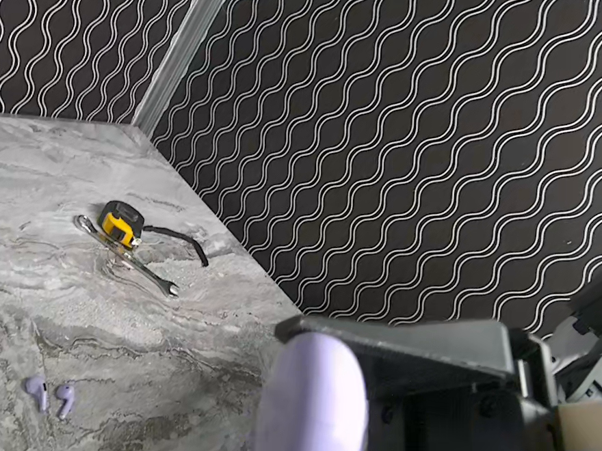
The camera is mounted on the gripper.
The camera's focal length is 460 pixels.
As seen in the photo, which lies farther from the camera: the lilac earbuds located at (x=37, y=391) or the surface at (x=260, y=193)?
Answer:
the surface at (x=260, y=193)
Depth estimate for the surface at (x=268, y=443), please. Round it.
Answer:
13 cm
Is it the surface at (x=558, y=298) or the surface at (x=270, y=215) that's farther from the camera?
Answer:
the surface at (x=270, y=215)
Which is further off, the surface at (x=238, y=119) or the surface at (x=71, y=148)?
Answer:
the surface at (x=238, y=119)
